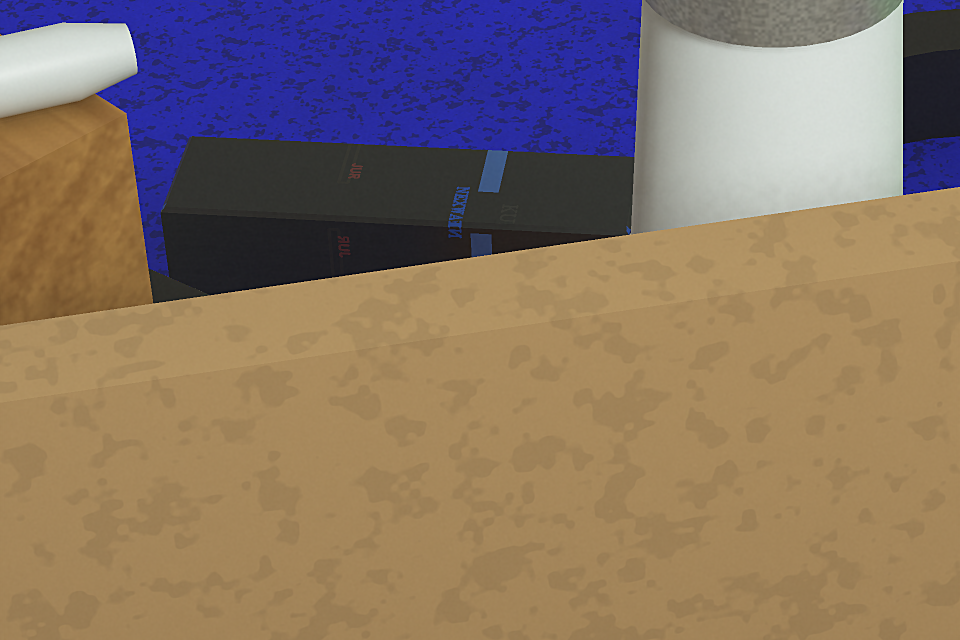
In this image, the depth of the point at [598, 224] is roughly 524 mm.
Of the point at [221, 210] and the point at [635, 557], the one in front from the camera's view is the point at [635, 557].
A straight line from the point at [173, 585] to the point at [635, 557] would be 44 mm long.
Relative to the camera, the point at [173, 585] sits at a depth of 266 mm.
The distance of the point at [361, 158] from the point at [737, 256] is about 287 mm.
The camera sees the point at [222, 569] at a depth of 265 mm.
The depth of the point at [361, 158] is 543 mm.
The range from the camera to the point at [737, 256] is 261 mm.
